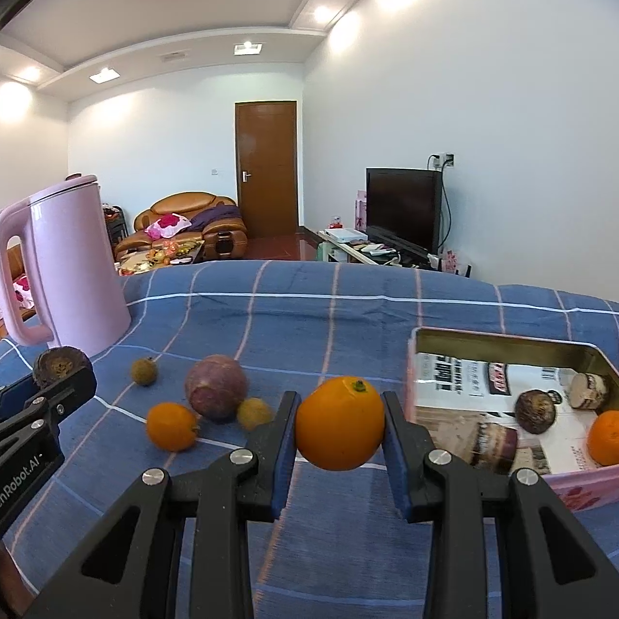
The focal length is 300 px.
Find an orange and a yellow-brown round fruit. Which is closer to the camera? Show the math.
Orange: pixel (340, 420), depth ≈ 9.3 cm
Yellow-brown round fruit: pixel (170, 427), depth ≈ 17.2 cm
Comparison: 9.3 < 17.2
Closer: orange
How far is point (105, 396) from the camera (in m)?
0.218
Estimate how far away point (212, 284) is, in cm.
33.9
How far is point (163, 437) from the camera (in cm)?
16.9
